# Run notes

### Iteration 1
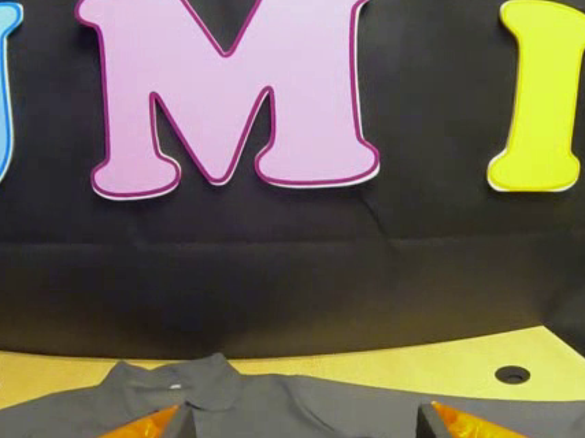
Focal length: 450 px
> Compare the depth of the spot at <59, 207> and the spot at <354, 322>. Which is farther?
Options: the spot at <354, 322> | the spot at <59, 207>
the spot at <354, 322>
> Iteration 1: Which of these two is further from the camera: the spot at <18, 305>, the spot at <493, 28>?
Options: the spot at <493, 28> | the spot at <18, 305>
the spot at <18, 305>

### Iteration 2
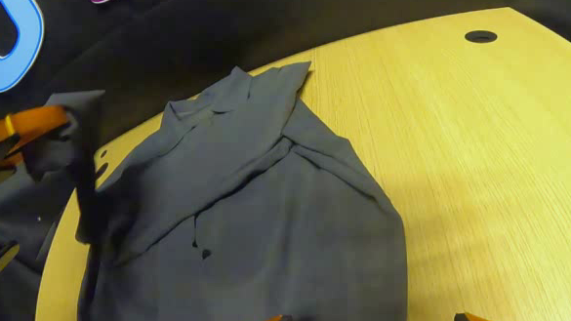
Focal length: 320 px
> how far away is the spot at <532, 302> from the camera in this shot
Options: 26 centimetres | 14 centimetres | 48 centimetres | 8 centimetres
14 centimetres
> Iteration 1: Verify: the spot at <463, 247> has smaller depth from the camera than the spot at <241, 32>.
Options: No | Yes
No
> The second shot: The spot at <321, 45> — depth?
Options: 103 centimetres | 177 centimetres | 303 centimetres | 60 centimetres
60 centimetres
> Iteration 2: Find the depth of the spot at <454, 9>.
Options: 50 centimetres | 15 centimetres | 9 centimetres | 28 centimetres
50 centimetres
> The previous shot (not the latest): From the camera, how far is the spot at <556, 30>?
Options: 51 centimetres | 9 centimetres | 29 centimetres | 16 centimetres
51 centimetres
